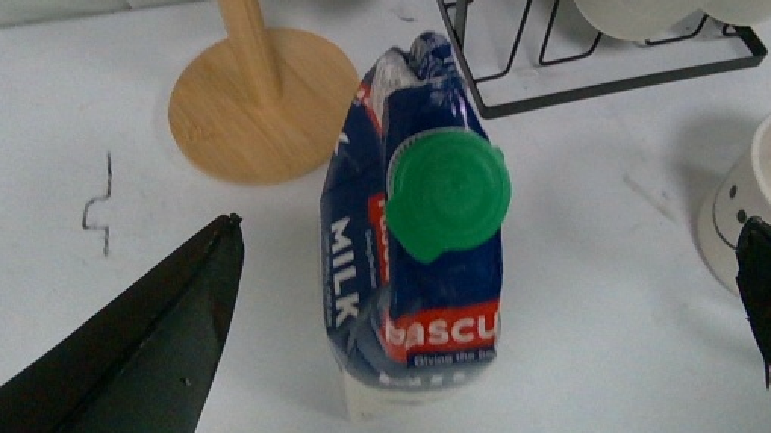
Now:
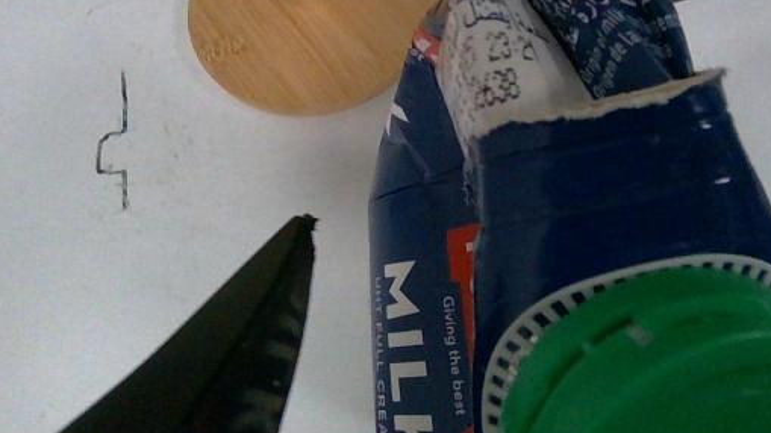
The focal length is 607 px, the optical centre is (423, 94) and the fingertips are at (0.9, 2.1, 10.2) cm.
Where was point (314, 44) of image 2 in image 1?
[266, 133]
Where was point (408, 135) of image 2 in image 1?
[348, 150]
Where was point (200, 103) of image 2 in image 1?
[173, 176]
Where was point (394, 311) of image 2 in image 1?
[337, 247]
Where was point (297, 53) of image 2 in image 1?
[253, 139]
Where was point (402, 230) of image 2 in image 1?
[342, 204]
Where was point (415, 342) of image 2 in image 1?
[349, 259]
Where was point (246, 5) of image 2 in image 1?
[214, 105]
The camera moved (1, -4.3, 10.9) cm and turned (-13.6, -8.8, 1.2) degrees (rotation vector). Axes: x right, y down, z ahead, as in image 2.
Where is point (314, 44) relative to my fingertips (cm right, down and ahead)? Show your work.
In image 1: (266, 133)
Lens distortion: small
Corrected for the turn = (266, 133) rotated by (13.6, 8.8, -1.2) degrees = (361, -9)
Disparity in y = -9 − 44 = -53 px
Pixels from centre = -9 − 94 = -103 px
Depth = (focal length × move down − pixels from centre × move ahead) ÷ disparity = (607 × (-4.3) − (-103) × 10.9) ÷ (-53) = (-2610.1 − (-1122.7)) ÷ (-53) = -1487.4 ÷ (-53) = 28.1 cm
Right of the camera = (x − centre x) × depth ÷ focal length = (314 − 423) × 28.1 ÷ 607 = -5.0 cm
Down from the camera = (y − centre y) × depth ÷ focal length = (44 − 94) × 28.1 ÷ 607 = -2.3 cm
From the fingertips = (right, down, depth) − fingertips = (-5.0, -2.3, 28.1) − (0.9, 2.1, 10.2) = (-5.9, -4.4, 17.9) cm
If I closed now, would that point be between the fingertips? no
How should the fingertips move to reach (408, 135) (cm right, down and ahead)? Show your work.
In image 1: (348, 150)
Lens distortion: small
Corrected for the turn = (348, 150) rotated by (13.6, 8.8, -1.2) degrees = (442, 6)
Disparity in y = 6 − 135 = -129 px
Pixels from centre = 6 − 94 = -88 px
Depth = (focal length × move down − pixels from centre × move ahead) ÷ disparity = (607 × (-4.3) − (-88) × 10.9) ÷ (-129) = (-2610.1 − (-959.2)) ÷ (-129) = -1650.9 ÷ (-129) = 12.8 cm
Right of the camera = (x − centre x) × depth ÷ focal length = (408 − 423) × 12.8 ÷ 607 = -0.3 cm
Down from the camera = (y − centre y) × depth ÷ focal length = (135 − 94) × 12.8 ÷ 607 = 0.9 cm
From the fingertips = (right, down, depth) − fingertips = (-0.3, 0.9, 12.8) − (0.9, 2.1, 10.2) = (-1.2, -1.2, 2.6) cm
If I closed now, would that point be between the fingertips? no
